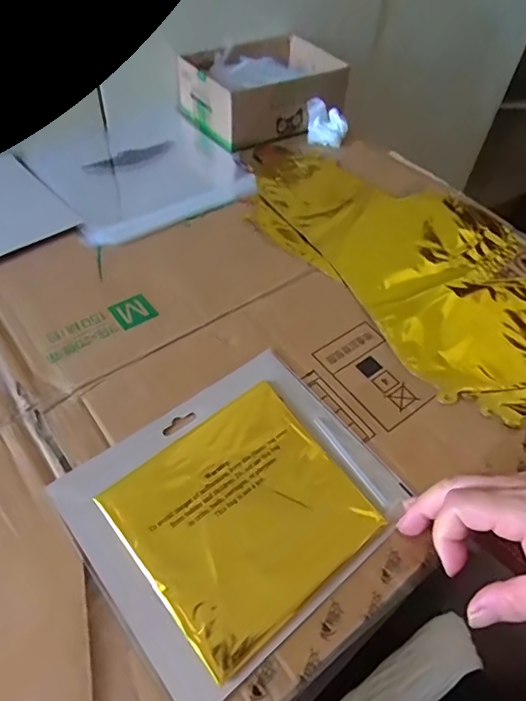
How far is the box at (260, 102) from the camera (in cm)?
65.0
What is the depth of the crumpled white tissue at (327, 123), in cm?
62.9
